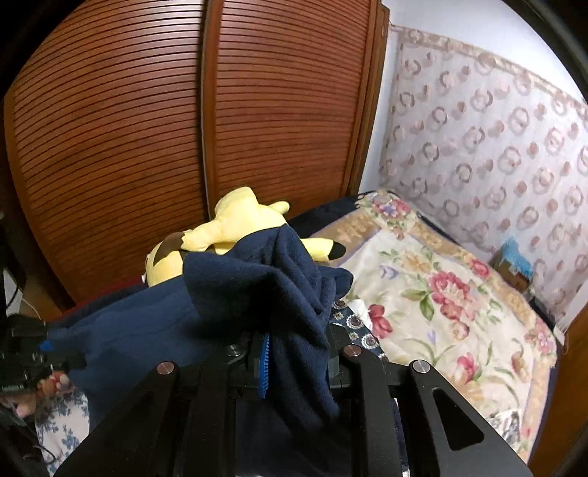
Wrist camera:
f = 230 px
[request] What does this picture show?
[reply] A black gripper holds up a navy cloth item in a bedroom, with a yellow plush toy, a floral-covered bed, brown slatted doors and a patterned curtain behind it.
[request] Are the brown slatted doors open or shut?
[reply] Shut
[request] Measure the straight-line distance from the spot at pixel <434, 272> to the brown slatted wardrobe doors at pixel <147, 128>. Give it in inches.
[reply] 41.6 in
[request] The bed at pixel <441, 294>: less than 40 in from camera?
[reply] Yep
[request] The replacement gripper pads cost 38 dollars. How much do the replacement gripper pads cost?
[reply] They cost 38 dollars.
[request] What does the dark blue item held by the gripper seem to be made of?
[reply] It seems to be made of soft fabric.
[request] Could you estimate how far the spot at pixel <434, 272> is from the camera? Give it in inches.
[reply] 28.3 in
